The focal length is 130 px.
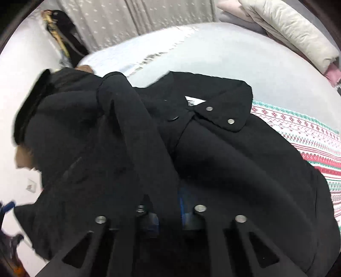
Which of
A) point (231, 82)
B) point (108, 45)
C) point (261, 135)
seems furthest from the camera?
point (108, 45)

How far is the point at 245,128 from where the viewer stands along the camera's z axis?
8.31 inches

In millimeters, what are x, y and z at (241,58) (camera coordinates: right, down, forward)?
(274, -353, 362)

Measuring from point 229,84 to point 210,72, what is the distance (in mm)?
90

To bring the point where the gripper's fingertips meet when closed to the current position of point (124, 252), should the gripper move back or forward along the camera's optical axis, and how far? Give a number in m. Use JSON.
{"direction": "back", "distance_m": 0.086}

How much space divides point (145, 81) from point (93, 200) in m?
0.354

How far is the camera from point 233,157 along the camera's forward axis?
15.3cm

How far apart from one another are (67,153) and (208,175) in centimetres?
20.7

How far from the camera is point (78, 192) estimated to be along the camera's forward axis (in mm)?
142

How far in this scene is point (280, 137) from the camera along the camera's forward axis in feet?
0.618

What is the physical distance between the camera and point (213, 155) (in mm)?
156

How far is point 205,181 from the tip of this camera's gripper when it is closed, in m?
0.056

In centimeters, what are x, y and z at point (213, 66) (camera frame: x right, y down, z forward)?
(13.7, -26.7, 34.7)

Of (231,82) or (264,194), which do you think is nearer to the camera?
(264,194)

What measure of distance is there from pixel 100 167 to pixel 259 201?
219 mm

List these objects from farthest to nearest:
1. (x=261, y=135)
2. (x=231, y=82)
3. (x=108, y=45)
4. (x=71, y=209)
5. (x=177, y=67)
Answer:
(x=108, y=45) → (x=177, y=67) → (x=231, y=82) → (x=261, y=135) → (x=71, y=209)

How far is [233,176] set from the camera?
148 millimetres

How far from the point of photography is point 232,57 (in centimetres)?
37.2

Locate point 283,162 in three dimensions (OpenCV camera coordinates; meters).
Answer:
(0.195, 0.023, 0.165)

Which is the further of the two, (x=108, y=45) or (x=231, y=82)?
(x=108, y=45)

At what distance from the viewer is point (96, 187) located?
0.489ft

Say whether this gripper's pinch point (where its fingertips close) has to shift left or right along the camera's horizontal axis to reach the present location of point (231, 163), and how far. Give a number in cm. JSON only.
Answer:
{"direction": "right", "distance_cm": 7.4}

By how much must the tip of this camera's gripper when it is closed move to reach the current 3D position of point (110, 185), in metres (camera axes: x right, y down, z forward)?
(-0.079, 0.010, 0.024)

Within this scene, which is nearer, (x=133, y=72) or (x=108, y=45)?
(x=133, y=72)

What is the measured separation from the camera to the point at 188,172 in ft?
0.564

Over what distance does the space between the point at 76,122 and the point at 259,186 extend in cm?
27.6

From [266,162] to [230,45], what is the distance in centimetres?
60.9
